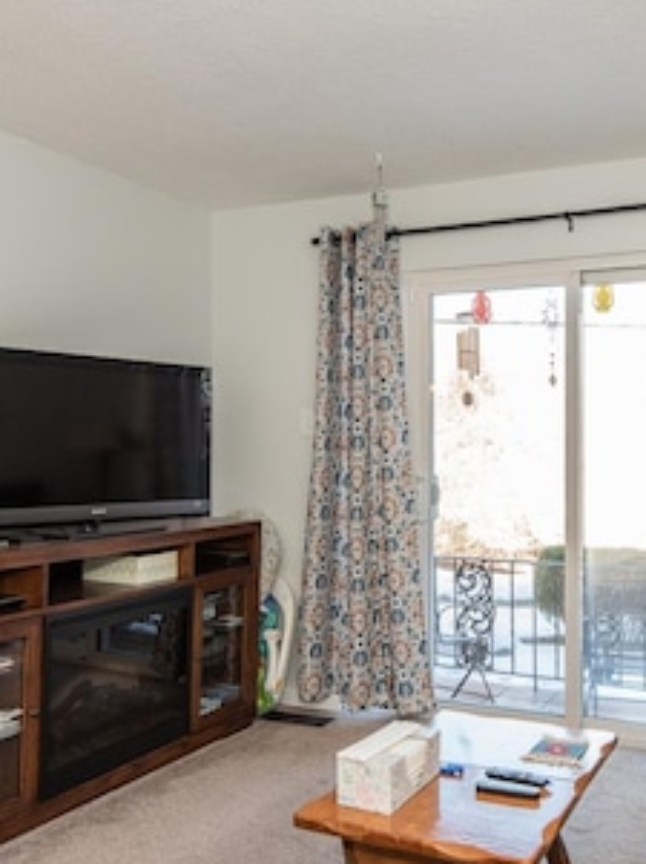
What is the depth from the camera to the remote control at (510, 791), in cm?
193.0
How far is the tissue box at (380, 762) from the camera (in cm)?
186.1
